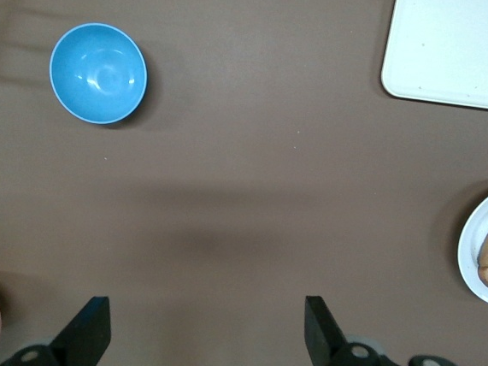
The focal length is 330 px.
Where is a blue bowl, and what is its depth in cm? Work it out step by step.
Location: (98, 69)
Edge pixels: (98, 23), (98, 123)
Size in the image = 123 - 23 = 100 px
True size ≈ 13.6 cm
Depth = focal length * true size / size in the image = 330 * 13.6 / 100 = 44.9 cm
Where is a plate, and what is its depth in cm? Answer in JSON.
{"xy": [476, 229], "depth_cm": 53.9}
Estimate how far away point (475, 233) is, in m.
0.54
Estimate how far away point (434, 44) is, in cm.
49.7
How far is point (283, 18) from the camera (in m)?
0.49
